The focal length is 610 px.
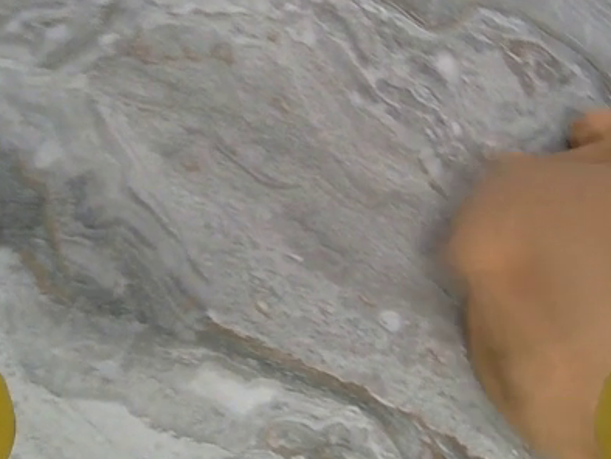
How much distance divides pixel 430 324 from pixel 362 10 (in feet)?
0.653

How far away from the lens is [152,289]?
266 mm

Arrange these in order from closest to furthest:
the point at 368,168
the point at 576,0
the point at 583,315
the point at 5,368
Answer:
the point at 5,368, the point at 583,315, the point at 368,168, the point at 576,0

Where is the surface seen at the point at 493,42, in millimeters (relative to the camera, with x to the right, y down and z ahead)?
(124, -123, 394)

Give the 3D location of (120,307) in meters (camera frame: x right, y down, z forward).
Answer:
(-0.078, 0.033, 0.259)

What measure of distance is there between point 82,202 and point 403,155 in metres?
0.169

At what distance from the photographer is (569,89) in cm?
39.6

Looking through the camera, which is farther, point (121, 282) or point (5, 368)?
point (121, 282)

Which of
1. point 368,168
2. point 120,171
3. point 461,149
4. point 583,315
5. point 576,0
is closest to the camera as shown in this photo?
point 583,315

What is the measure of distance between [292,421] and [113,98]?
174 millimetres

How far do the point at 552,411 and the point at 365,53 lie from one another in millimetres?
216

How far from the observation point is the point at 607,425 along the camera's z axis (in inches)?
3.75

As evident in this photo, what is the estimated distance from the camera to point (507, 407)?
0.916ft

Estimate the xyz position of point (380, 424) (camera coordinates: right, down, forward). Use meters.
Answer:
(0.032, 0.084, 0.271)

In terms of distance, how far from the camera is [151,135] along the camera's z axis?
29.5 centimetres

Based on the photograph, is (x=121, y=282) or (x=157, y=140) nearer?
(x=121, y=282)

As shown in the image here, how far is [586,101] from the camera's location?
1.300ft

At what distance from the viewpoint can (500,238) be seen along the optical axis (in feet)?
0.948

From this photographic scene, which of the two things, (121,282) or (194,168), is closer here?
(121,282)

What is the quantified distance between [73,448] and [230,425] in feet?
0.197

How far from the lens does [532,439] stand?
0.273 meters

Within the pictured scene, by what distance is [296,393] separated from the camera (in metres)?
0.266

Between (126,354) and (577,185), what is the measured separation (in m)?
0.217
